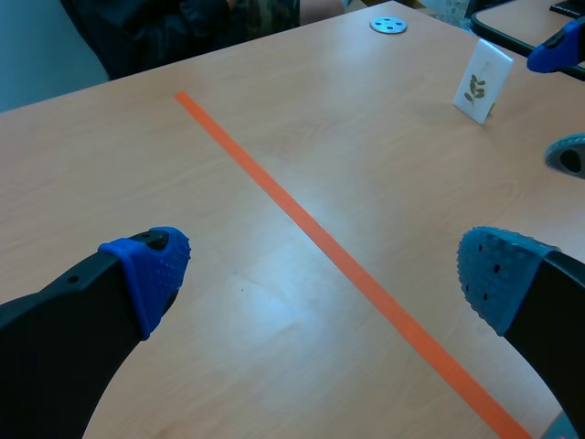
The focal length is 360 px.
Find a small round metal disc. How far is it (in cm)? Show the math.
Location: (388, 26)
Edges: (370, 25), (407, 25)
Apparent size = 407 - 370 = 37 px
Real size ≈ 6.9 cm
Depth = focal length × real size / apparent size = 360 × 6.9 / 37 = 67.1 cm
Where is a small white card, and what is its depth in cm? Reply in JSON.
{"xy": [480, 81], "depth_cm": 48.9}
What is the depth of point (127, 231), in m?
0.368
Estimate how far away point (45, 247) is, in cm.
35.4
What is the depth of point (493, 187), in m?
0.419
